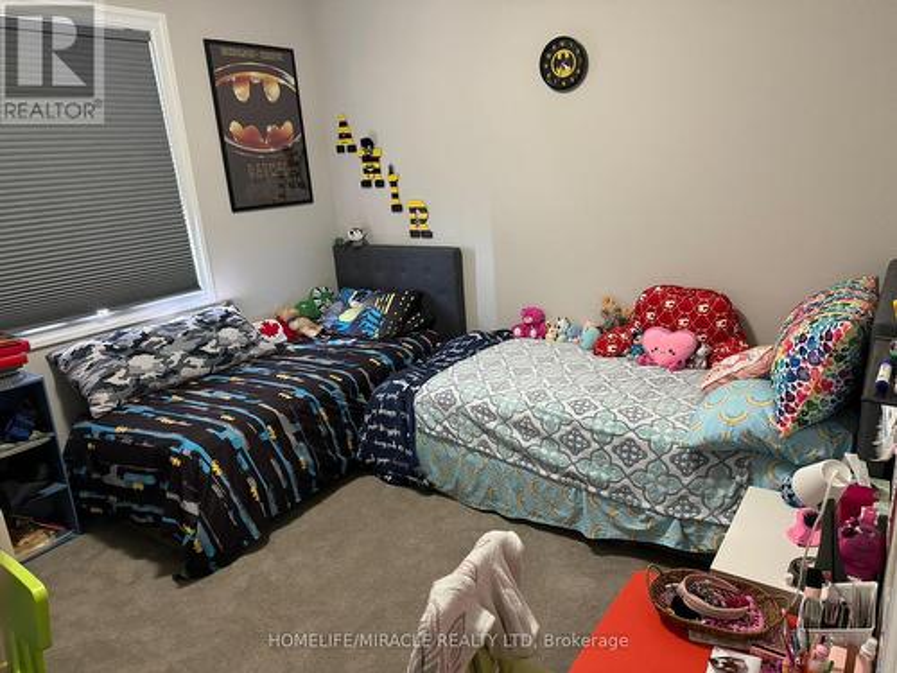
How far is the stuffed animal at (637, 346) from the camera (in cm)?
304.2
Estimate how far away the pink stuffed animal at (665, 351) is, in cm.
286.9
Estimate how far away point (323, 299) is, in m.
4.070
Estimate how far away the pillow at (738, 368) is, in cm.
239.6
